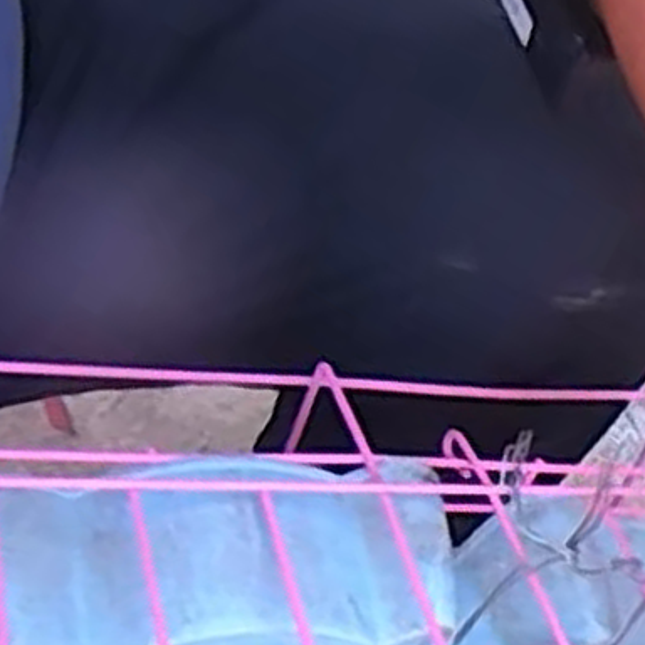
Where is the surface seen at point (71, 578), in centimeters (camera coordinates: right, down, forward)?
(-6.0, 6.2, 29.4)

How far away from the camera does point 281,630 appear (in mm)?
294

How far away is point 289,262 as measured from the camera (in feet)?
1.364

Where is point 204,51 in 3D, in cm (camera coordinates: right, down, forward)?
(-3.9, -9.0, 41.4)

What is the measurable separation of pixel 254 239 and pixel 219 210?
0.015m

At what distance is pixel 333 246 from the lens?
410 mm

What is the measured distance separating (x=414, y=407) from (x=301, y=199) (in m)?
0.079

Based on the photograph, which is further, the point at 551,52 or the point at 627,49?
the point at 551,52

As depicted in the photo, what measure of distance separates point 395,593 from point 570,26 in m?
0.156

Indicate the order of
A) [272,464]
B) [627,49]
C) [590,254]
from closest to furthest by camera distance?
[627,49] → [272,464] → [590,254]

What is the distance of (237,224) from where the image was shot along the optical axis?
415 millimetres

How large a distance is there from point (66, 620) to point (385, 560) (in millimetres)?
84

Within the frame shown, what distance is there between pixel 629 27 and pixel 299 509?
0.472 feet

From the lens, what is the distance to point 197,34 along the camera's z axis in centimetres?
41.8

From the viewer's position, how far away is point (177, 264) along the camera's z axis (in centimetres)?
42.2

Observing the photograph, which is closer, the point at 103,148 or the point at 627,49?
the point at 627,49

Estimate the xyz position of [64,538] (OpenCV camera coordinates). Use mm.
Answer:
(-63, 53, 300)

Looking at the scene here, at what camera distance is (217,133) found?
0.408 m

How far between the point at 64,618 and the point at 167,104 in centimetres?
18.7

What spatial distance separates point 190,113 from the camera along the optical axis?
40.9 centimetres

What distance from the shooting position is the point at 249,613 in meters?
0.292

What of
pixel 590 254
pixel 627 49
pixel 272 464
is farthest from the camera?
pixel 590 254

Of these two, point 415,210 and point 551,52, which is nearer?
point 551,52
